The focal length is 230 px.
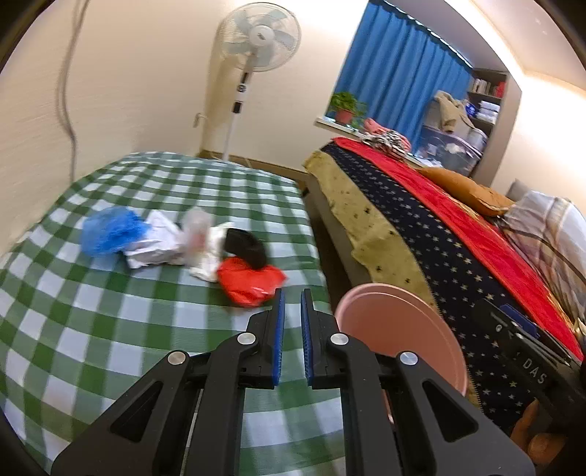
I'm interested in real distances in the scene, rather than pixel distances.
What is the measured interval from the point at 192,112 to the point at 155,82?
536 millimetres

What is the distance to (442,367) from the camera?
280 mm

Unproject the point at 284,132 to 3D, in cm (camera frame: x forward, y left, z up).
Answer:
(145.8, 5.8, 74.9)

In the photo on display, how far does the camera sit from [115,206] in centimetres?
28.2

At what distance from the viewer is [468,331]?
0.888 feet

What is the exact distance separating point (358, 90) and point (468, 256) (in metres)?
2.181

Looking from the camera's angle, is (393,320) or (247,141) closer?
(393,320)

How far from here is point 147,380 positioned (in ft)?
0.164

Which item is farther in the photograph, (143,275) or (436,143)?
(436,143)

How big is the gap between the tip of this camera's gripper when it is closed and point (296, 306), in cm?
12.5

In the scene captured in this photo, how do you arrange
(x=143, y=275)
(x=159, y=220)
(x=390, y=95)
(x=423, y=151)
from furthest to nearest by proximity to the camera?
(x=423, y=151), (x=390, y=95), (x=159, y=220), (x=143, y=275)

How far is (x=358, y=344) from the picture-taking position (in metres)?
0.074

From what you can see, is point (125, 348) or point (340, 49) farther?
point (340, 49)

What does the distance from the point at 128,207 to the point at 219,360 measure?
349mm

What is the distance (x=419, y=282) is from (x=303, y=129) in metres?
1.388

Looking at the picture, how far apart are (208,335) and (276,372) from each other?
0.152 m

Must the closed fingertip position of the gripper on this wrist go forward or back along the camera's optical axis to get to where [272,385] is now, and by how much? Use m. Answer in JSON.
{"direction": "back", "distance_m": 0.066}

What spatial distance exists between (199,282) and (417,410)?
0.246 metres

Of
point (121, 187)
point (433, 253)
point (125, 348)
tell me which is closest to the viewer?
point (125, 348)

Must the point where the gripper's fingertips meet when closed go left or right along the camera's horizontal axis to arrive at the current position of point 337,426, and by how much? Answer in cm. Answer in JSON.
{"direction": "right", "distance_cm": 3.8}

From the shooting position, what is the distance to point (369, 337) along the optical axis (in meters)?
0.391

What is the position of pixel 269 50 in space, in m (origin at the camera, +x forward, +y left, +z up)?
(0.884, 0.123, 1.005)

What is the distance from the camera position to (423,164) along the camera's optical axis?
70.28 inches

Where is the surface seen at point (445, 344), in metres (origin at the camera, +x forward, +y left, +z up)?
(0.298, -0.269, -0.185)

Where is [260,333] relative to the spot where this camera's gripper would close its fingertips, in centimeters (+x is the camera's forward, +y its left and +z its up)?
(-4.6, 1.3, -0.3)

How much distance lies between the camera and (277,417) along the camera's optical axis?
0.464ft

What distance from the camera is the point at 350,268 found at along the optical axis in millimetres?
663
